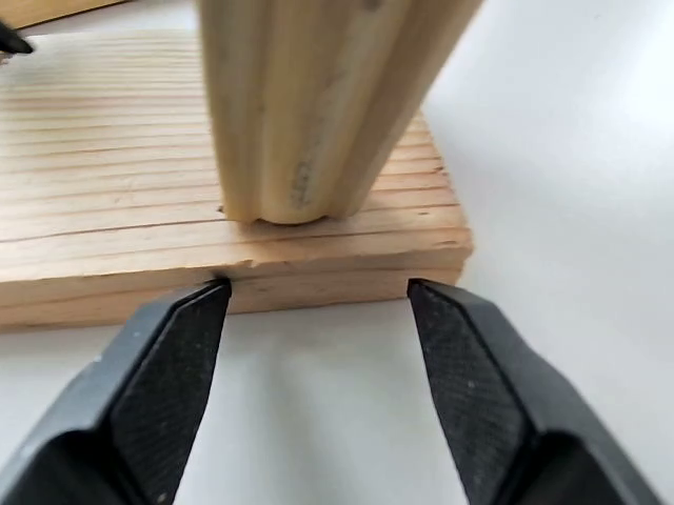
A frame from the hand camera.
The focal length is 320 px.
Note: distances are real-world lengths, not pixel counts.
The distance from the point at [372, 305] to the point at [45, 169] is 12.2 cm.
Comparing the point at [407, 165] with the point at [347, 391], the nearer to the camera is the point at [347, 391].
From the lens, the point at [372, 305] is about 10.9 cm away.
